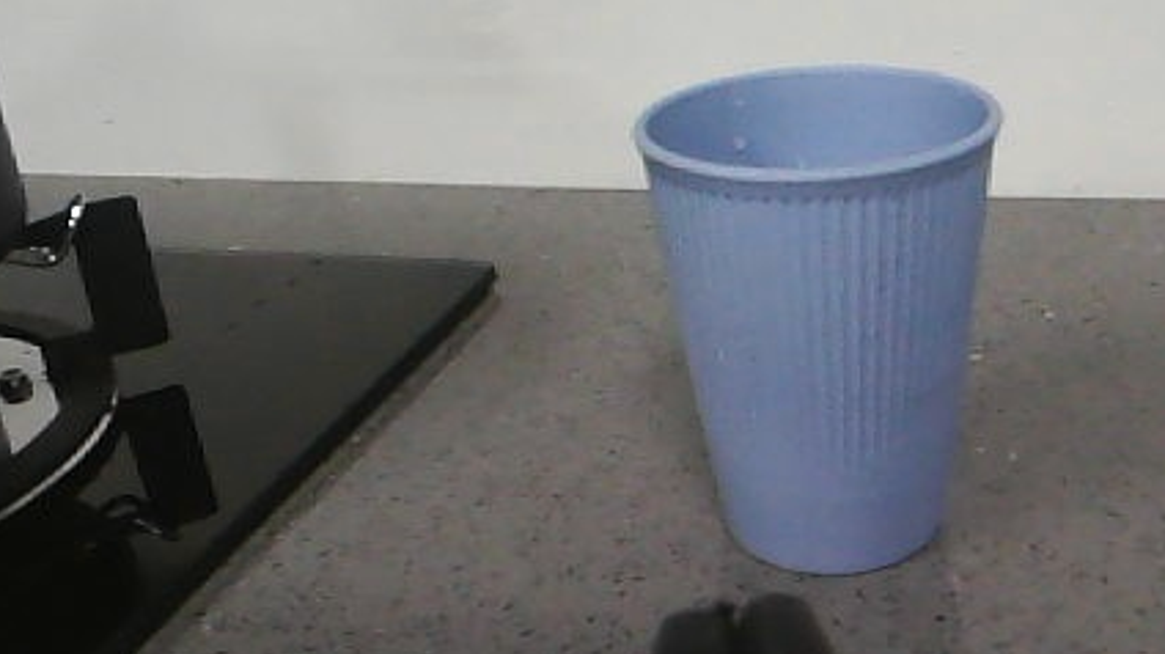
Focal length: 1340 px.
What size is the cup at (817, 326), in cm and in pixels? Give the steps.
Real size ≈ 12.2 cm
Edges: (817, 67), (817, 572)
Apparent size = 572 - 67 = 505 px
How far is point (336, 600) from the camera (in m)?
0.324
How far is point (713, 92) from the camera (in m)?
0.324
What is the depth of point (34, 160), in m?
0.647
